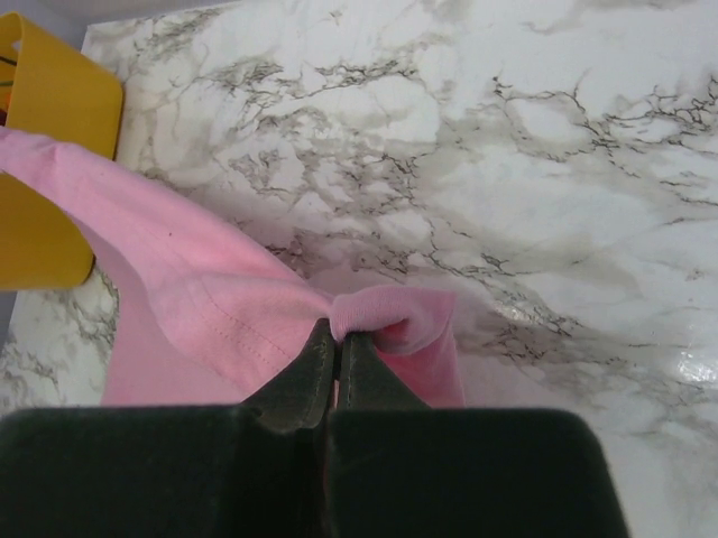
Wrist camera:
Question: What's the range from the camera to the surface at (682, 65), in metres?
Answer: The surface at (682, 65) sits about 0.24 m away.

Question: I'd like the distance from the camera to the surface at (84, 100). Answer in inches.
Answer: 20 in, roughly.

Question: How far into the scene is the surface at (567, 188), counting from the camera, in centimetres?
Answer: Roughly 26 cm from the viewpoint.

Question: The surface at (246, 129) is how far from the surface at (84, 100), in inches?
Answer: My estimate is 9 in.

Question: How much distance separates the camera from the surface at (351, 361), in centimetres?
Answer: I'd say 10 cm.

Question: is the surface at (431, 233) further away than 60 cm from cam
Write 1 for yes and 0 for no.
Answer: 0

